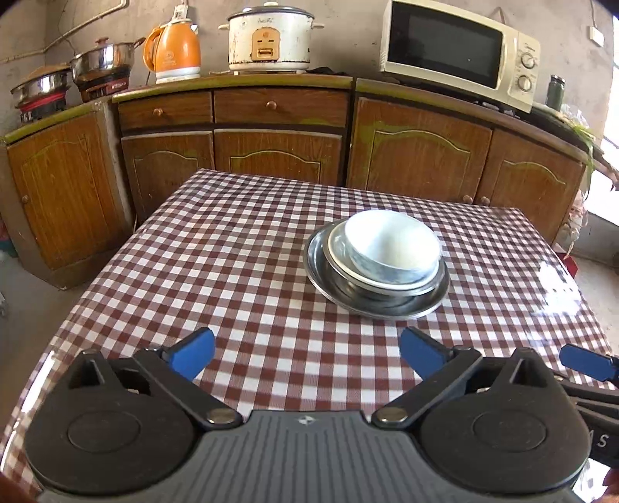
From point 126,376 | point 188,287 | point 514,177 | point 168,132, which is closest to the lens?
point 126,376

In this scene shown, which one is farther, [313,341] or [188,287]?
[188,287]

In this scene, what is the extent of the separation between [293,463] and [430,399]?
1.65 inches

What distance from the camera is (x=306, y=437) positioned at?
0.185 ft

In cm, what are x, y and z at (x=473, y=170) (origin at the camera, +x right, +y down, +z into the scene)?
(46.2, -26.1, 67.9)

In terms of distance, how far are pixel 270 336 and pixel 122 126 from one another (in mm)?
917

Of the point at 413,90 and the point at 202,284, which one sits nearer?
the point at 202,284

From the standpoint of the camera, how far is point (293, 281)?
1.342 feet

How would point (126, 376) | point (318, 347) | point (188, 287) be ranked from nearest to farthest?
point (126, 376), point (318, 347), point (188, 287)

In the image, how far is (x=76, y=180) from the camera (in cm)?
74.3

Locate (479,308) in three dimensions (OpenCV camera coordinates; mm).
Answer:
(264, 69, 382)

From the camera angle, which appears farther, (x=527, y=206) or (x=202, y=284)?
(x=527, y=206)

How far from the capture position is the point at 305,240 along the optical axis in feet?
1.602

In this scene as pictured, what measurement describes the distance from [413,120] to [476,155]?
0.202 m

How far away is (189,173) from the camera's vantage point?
2.739ft

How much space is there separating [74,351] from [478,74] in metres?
1.054

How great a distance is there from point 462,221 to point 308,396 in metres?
0.518

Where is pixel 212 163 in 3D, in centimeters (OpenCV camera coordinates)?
(-29.2, -30.6, 81.1)

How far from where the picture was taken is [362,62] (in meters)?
0.940

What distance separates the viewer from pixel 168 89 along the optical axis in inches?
26.49

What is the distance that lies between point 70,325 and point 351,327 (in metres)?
0.389

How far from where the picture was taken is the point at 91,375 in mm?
75

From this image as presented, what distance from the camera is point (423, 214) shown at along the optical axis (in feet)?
1.921
